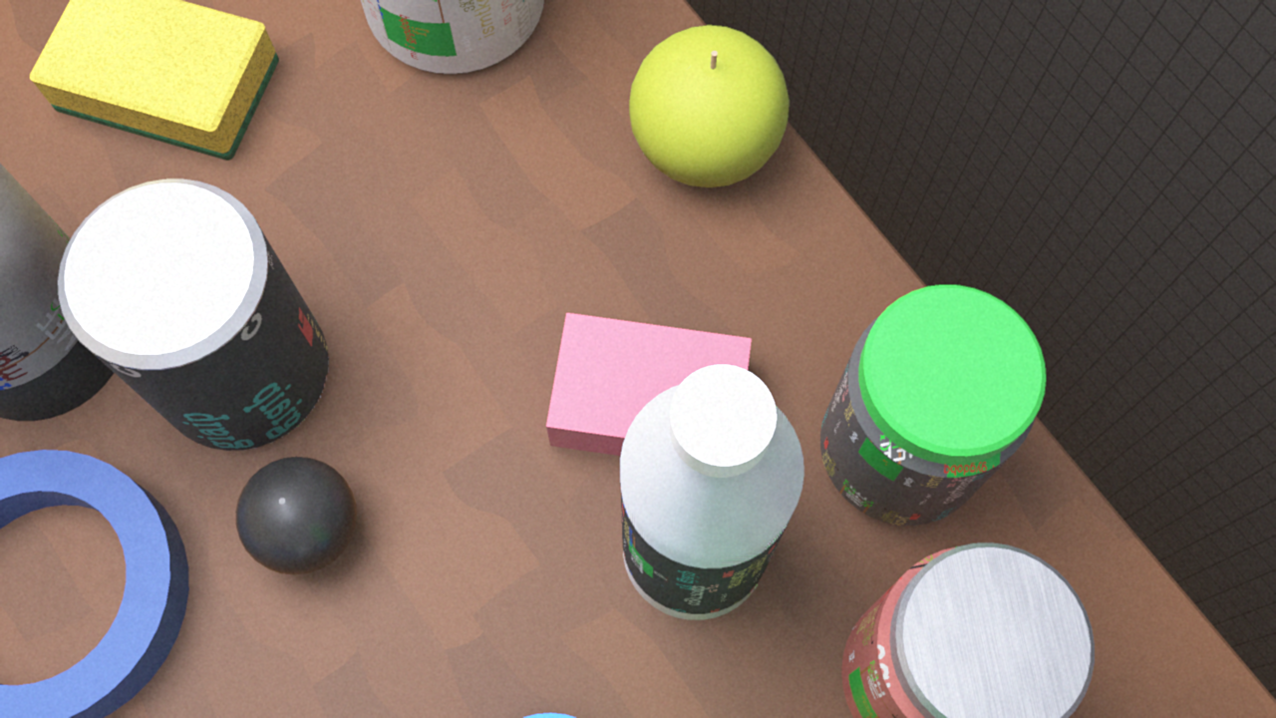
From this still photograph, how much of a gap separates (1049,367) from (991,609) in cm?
88.2

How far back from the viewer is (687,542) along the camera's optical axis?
0.412 meters

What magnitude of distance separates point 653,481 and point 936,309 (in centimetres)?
13.2

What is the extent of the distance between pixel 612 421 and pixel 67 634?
23.5cm

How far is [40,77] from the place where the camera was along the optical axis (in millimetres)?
585

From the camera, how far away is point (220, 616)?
53.3cm

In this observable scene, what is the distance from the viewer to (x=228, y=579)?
0.538 m

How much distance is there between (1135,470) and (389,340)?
34.56 inches

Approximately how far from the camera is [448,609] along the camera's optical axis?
0.534m

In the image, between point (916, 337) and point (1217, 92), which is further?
point (1217, 92)

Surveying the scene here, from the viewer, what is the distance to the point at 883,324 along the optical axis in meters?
0.468

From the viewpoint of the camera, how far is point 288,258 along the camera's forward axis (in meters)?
0.587

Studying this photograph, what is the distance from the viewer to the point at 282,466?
1.681 feet

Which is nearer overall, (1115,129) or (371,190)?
(371,190)

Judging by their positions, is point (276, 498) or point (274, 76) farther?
point (274, 76)

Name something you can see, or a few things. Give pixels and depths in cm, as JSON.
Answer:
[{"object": "ball", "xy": [295, 516], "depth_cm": 50.1}, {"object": "bottle", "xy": [707, 492], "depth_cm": 39.3}]

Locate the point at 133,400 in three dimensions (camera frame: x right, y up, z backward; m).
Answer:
(-0.216, -0.018, -0.564)

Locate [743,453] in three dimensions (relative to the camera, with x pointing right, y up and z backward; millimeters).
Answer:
(30, -26, -370)
